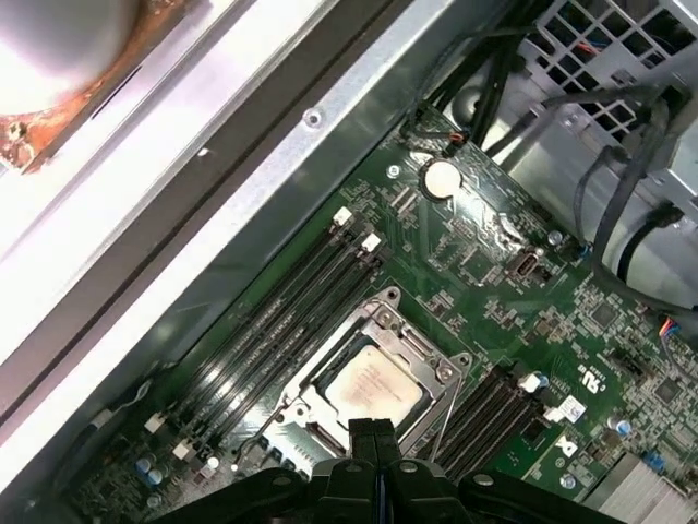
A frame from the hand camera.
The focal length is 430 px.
**Question:** Does the gap between the lens and point (623, 307) exceed 53 cm?
**Answer:** no

**Question:** Could you work out the distance between point (387, 38) and point (623, 307) (centimetres)?
**Answer:** about 22.9 cm

**Question:** Does the camera see point (164, 465) at a greater distance than point (45, 408)?
**Answer:** yes

**Question:** what is distance of point (393, 44) to the camera
(Unit: centimetres)
**Answer:** about 9.6 cm

**Question:** Point (249, 202) and point (164, 465): distance (centimetres)?
**Answer:** about 20.9 cm

**Question:** How far from point (45, 408) is point (286, 345) (centimetres)?
**Answer:** about 15.3 cm

**Question:** camera to point (249, 202) distance pls
(Unit: centimetres)
**Answer:** about 9.5 cm

**Question:** I want to know how far point (387, 38) is from the camera. (Unit: centimetres)
**Answer:** about 9.6 cm

